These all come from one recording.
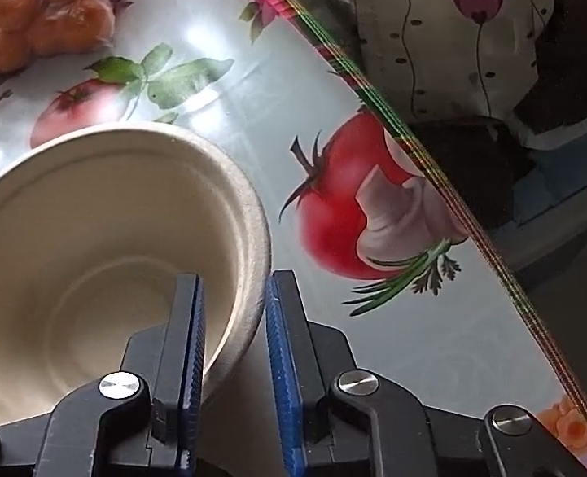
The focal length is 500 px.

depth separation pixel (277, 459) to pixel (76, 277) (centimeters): 4.0
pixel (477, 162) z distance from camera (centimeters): 53.3
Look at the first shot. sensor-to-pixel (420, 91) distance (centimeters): 40.8
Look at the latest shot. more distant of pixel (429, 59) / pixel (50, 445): pixel (429, 59)
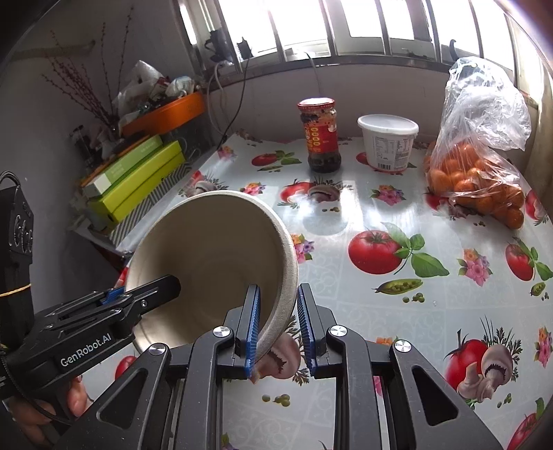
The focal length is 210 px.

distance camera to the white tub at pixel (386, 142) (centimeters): 30.1
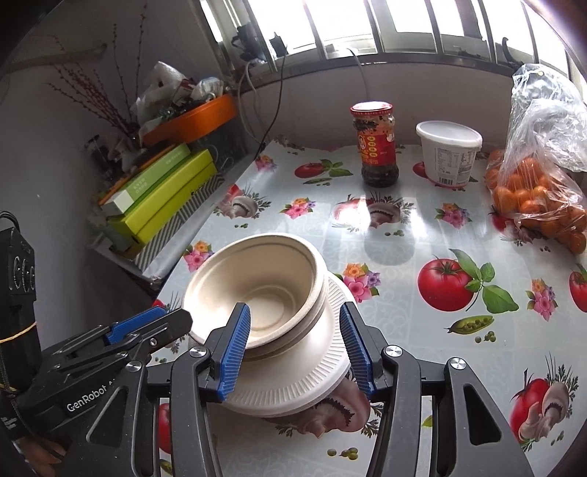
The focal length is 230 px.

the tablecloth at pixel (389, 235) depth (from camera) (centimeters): 27.3
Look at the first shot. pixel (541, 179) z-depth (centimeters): 53.5
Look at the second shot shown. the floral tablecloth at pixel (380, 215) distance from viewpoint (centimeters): 27.7
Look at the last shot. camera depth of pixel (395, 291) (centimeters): 21.8
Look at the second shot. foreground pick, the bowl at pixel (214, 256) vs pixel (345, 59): bowl at pixel (214, 256)
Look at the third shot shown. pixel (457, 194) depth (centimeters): 28.7
